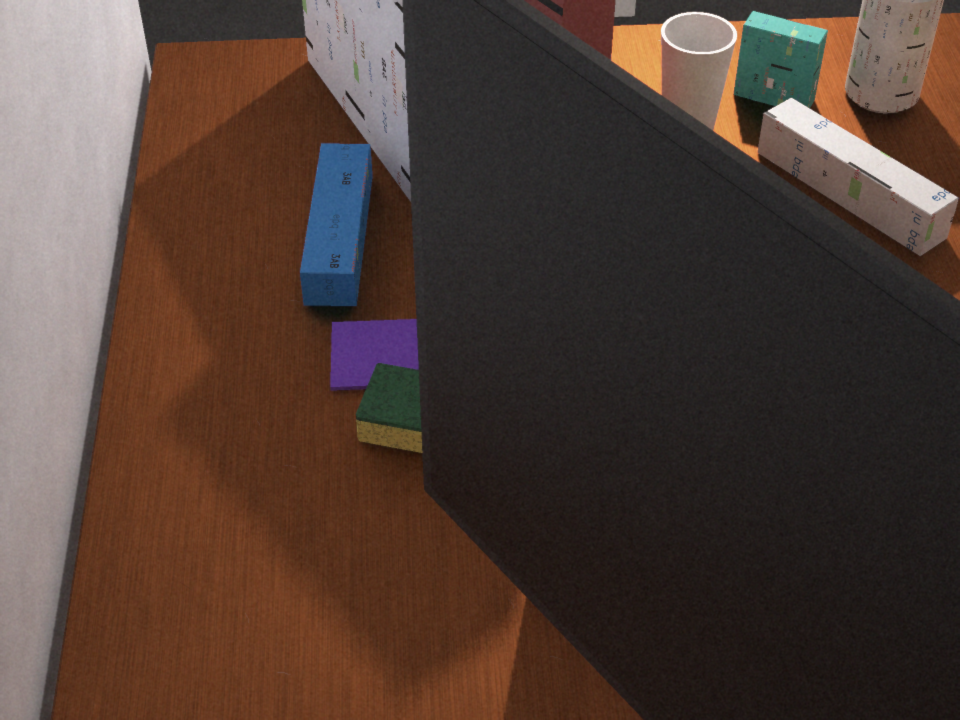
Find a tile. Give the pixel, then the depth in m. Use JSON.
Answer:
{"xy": [370, 350], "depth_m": 1.187}

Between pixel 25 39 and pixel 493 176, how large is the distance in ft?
1.619

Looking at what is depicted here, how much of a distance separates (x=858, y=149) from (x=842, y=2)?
2.121 meters

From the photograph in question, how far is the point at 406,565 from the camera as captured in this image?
104.3cm

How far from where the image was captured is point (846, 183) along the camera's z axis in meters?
1.299

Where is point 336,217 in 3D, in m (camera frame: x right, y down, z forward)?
(-0.120, -0.119, 1.251)

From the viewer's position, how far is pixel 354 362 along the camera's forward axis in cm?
117.7

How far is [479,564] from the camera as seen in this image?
1.043 metres

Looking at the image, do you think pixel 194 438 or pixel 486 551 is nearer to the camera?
pixel 486 551

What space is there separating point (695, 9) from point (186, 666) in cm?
256.2

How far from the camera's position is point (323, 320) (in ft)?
3.992

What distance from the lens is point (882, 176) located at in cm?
127.4

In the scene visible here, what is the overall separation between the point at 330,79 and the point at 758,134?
40.9cm

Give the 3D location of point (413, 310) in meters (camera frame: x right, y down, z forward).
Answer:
(-0.055, -0.041, 1.225)

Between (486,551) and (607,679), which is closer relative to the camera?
(607,679)

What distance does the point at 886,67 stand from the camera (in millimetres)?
1373

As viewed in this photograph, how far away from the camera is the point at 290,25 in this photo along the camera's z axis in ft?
10.562

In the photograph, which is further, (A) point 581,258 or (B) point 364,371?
(B) point 364,371

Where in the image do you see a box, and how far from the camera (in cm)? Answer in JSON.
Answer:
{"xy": [857, 176], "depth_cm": 128.4}
